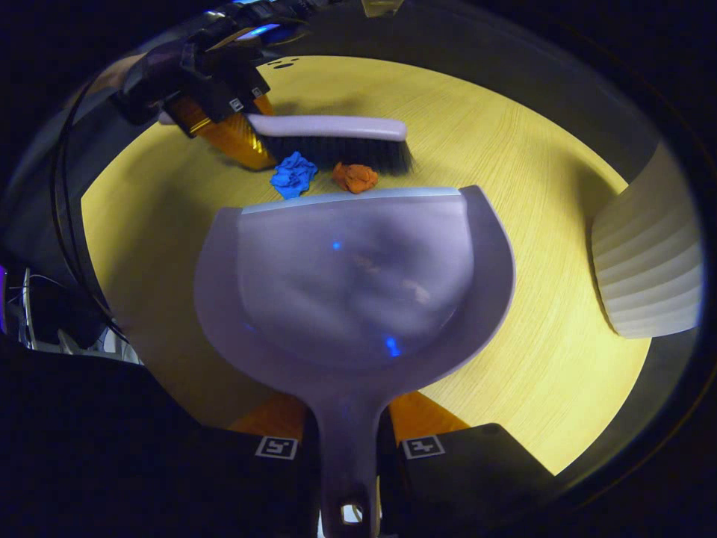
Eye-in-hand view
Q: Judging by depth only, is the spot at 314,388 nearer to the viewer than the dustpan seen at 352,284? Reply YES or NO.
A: YES
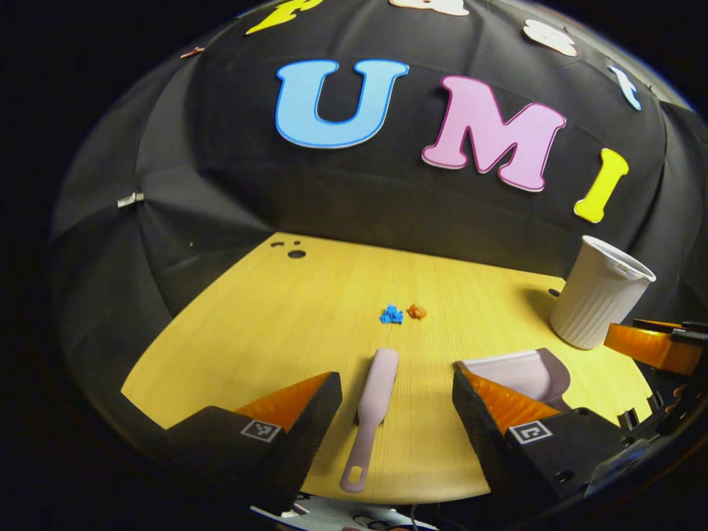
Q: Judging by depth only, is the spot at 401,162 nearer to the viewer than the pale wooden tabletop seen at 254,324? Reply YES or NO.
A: NO
